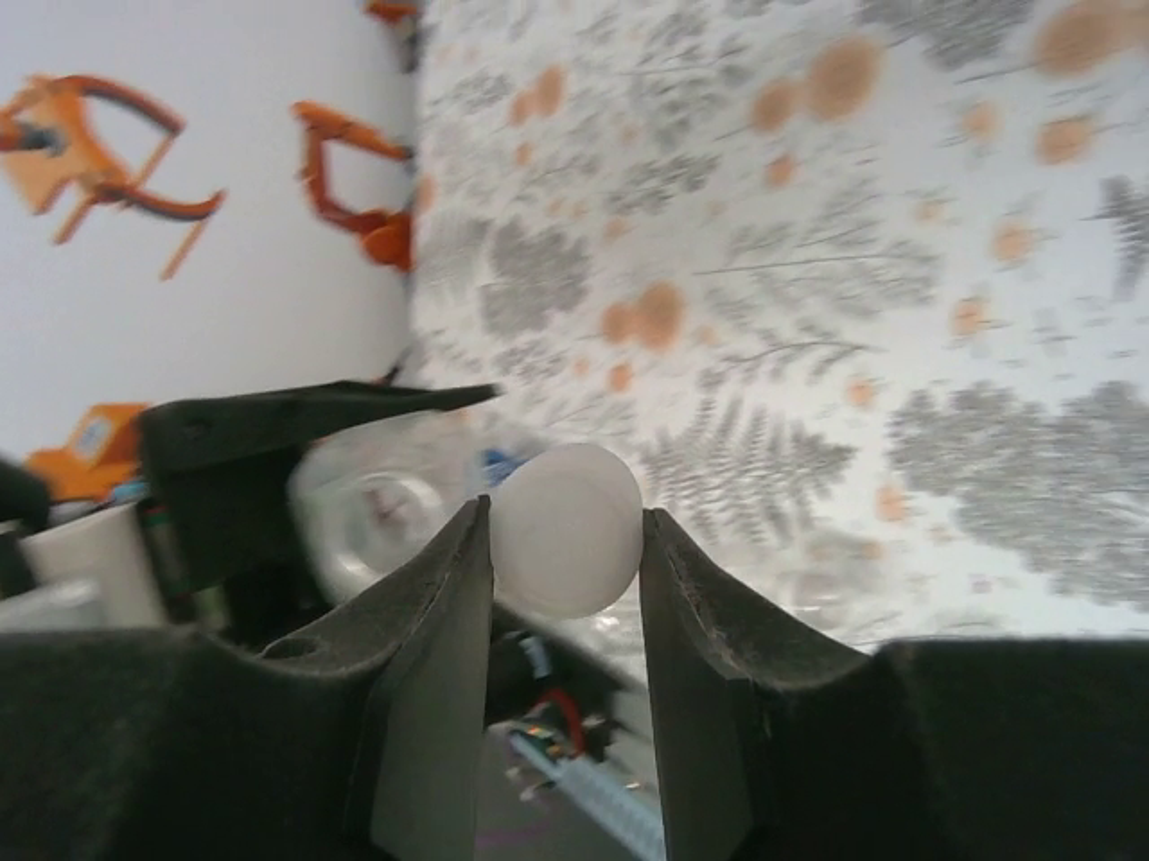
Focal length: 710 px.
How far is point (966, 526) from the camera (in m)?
0.323
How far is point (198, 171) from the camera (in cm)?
66.8
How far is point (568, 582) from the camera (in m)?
0.142
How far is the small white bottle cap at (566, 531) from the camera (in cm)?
14.4
